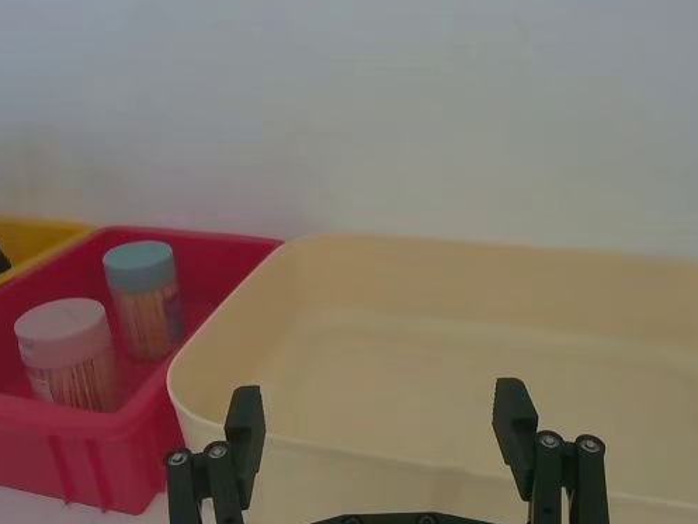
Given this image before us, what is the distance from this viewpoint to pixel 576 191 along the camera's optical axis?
42.2cm

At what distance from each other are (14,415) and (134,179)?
0.276 meters

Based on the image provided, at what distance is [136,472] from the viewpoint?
11.11 inches

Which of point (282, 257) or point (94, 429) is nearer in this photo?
point (94, 429)

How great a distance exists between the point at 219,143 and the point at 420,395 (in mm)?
263

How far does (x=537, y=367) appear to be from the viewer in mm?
421

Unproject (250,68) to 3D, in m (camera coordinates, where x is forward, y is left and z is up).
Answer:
(0.439, 0.077, 0.152)

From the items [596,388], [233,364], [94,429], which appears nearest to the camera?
[94,429]

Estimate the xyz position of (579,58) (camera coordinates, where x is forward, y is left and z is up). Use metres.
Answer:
(0.387, -0.161, 0.142)

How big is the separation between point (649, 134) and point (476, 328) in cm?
19.4

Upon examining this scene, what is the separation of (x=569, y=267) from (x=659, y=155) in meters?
0.103

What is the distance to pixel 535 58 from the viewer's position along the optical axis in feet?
1.288

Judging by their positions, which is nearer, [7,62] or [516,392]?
[516,392]

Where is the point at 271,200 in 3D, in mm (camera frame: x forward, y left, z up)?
(479, 66, 53)

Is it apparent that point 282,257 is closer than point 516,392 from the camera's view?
No

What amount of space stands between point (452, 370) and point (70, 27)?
1.362 ft

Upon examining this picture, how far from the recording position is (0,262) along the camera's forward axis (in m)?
0.475

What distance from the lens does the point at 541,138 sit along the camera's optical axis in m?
0.412

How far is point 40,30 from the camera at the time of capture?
0.467 m

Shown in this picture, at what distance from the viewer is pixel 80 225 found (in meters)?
0.505

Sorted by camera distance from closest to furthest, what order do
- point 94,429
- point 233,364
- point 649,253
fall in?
point 94,429, point 233,364, point 649,253

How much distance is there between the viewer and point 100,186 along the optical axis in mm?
510

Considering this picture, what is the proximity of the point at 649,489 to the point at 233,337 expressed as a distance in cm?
26.6
